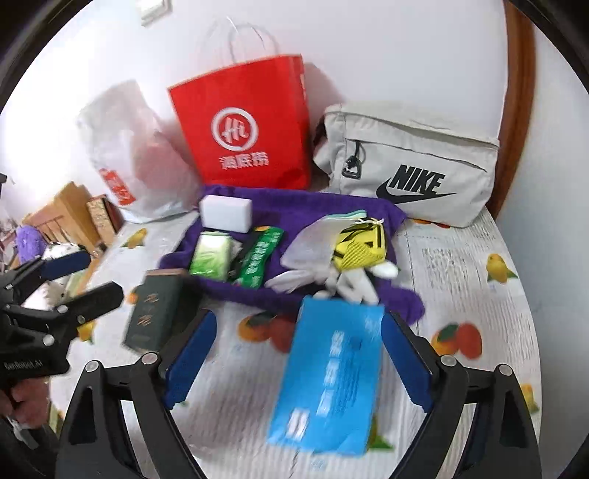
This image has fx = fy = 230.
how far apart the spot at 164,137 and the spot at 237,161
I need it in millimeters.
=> 218
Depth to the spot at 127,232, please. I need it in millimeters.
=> 457
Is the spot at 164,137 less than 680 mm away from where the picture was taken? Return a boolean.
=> true
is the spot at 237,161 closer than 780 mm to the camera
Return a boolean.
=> true
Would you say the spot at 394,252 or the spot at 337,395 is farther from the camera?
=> spot at 394,252
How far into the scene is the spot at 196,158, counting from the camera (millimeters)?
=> 404
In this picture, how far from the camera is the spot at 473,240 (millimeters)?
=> 329
